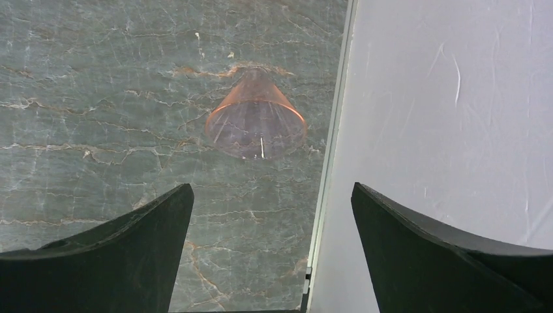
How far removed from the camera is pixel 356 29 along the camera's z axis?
51.5 centimetres

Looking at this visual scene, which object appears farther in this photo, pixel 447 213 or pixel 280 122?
pixel 280 122

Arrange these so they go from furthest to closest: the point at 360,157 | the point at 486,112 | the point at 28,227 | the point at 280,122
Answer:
the point at 360,157 > the point at 280,122 > the point at 486,112 > the point at 28,227

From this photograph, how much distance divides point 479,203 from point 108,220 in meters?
0.391

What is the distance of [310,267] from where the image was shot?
0.424 m

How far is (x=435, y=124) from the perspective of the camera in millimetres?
365

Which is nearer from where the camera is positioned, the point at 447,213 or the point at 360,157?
the point at 447,213

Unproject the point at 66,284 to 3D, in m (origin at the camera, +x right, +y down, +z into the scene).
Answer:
(-0.045, 0.027, 0.060)

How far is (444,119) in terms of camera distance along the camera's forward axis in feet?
1.171

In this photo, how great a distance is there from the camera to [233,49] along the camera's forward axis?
0.373 metres

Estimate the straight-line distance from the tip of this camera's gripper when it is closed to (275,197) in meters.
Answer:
0.248

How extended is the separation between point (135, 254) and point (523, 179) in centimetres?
34.3

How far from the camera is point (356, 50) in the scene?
0.510 metres

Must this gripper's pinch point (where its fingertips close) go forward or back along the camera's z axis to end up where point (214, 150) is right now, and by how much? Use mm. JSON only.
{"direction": "forward", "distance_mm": 201}

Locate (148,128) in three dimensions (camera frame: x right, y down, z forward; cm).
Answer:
(-14.1, -3.2, 31.1)

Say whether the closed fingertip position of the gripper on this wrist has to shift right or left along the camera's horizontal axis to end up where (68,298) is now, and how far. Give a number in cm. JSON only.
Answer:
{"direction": "left", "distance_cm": 4.3}

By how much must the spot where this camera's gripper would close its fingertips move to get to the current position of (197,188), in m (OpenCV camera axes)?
(-0.091, 0.020, 0.188)

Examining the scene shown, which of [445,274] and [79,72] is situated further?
[79,72]

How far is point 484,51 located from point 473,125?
0.094 meters

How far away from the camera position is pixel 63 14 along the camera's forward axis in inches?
10.84

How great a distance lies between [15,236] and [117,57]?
0.638 ft

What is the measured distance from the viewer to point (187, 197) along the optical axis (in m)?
0.143

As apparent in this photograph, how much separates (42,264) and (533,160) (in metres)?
0.369

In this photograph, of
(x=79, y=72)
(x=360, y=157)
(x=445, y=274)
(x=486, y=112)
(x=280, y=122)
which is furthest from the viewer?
(x=360, y=157)

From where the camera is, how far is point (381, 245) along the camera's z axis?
0.110m

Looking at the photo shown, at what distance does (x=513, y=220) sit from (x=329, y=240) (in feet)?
0.780

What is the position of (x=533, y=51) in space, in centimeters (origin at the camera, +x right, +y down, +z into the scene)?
(27.4, -11.2, 29.5)
